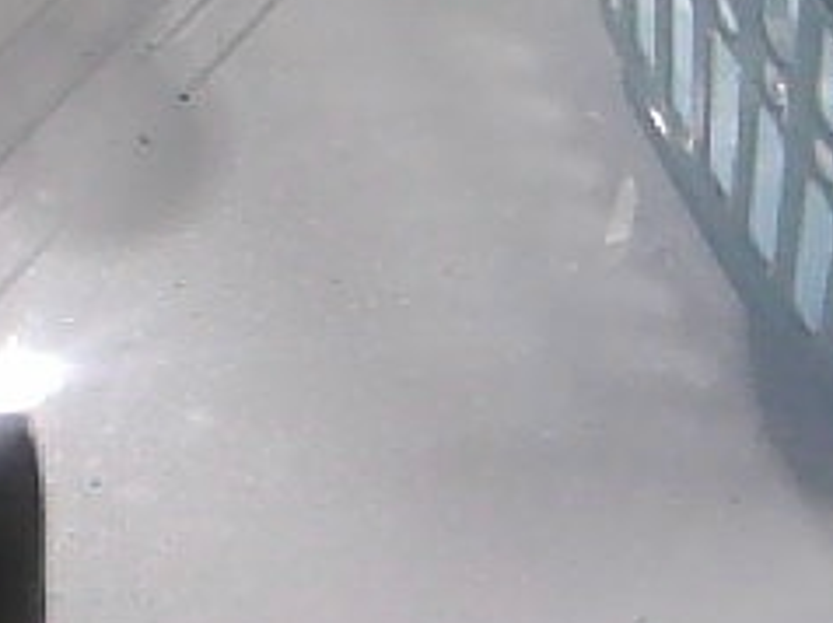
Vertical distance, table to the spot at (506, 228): 0.0 cm
